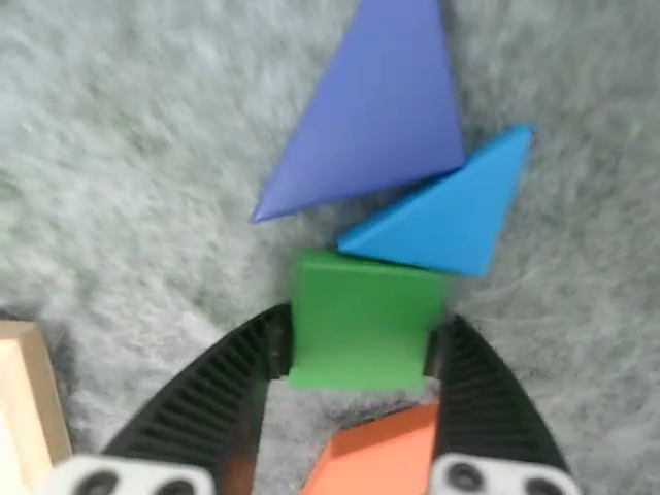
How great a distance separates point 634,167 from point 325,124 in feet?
0.24

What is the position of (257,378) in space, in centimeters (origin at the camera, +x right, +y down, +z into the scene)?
(-1.8, 2.8, 10.0)

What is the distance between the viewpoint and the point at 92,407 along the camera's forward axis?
0.432ft

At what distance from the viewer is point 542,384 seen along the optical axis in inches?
5.07

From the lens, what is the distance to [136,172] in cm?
10.8

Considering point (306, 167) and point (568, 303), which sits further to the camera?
point (568, 303)

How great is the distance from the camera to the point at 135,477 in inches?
2.76

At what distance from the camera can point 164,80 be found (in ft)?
0.33

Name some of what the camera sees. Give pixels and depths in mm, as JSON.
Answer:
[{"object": "dark blue triangle", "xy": [376, 114], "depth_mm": 95}, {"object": "light blue triangle", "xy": [449, 211], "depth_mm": 103}, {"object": "green square", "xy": [361, 299], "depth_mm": 110}]

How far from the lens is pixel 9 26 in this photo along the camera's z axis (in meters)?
0.10

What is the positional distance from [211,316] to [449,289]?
0.06 metres

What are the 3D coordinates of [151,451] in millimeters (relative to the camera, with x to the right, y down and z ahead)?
(-32, 34, 79)

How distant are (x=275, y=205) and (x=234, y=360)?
0.04 m

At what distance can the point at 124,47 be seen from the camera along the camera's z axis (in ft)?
0.32

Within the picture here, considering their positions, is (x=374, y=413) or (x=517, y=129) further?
(x=374, y=413)

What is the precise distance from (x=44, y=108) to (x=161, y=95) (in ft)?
0.09

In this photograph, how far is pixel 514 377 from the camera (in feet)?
0.32
